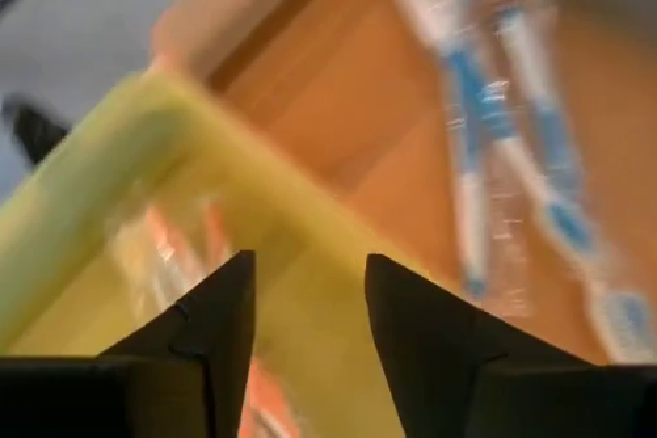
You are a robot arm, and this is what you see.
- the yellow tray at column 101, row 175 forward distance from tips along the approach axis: 8.8cm
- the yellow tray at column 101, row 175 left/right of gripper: left
